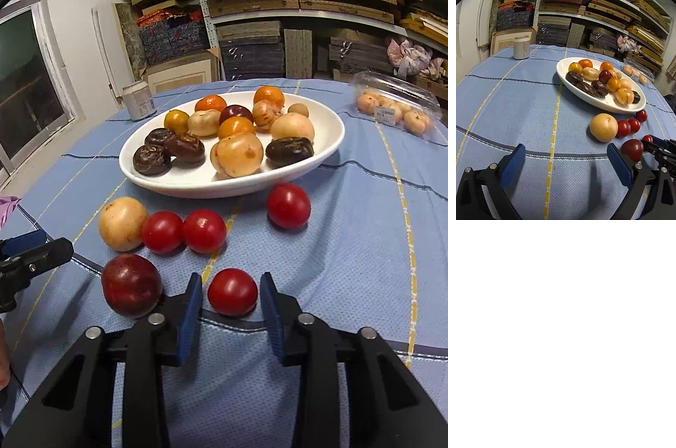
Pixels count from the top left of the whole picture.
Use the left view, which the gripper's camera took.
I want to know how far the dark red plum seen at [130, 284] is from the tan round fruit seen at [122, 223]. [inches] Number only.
2.2
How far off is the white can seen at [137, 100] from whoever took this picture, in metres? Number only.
0.382
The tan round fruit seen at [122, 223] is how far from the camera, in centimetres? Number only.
14.6
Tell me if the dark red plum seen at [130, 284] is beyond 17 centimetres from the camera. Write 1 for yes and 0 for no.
0
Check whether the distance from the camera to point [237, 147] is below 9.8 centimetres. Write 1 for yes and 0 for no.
0
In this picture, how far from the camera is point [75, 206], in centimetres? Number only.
23.7
